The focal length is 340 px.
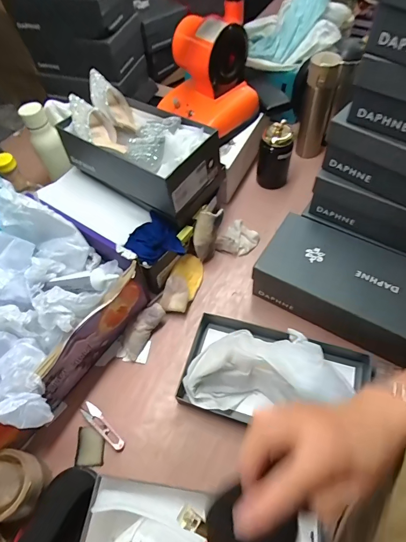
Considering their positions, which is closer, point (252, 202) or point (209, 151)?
point (209, 151)

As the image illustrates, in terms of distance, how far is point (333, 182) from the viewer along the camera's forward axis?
23.67 inches

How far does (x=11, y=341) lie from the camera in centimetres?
52.1

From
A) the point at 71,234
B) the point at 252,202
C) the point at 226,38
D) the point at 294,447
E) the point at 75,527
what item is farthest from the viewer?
the point at 252,202

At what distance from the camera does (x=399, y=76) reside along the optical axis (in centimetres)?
44.0

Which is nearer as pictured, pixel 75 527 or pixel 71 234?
pixel 75 527

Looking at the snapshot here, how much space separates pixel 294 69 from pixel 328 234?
0.508 metres

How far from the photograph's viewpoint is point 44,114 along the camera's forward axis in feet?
2.344

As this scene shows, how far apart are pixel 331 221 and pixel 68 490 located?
0.634 m

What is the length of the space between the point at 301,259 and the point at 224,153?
319 mm

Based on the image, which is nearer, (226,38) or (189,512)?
(189,512)

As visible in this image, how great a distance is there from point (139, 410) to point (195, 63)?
698mm

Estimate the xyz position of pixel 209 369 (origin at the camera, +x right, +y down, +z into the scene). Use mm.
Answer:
(10, 162, 568)

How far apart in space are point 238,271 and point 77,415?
16.31 inches

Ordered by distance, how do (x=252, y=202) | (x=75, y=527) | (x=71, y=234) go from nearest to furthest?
(x=75, y=527) < (x=71, y=234) < (x=252, y=202)

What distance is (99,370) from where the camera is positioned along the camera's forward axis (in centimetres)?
63.2

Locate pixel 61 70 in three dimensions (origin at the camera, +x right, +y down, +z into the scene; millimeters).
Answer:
(-419, -593, 1019)

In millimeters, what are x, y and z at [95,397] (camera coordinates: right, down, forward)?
(-190, 223, 611)

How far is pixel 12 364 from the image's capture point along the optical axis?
19.72 inches

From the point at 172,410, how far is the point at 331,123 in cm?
54.0

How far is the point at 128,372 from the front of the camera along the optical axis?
0.632 m

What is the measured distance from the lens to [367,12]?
3.394 feet

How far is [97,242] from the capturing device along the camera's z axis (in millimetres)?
631
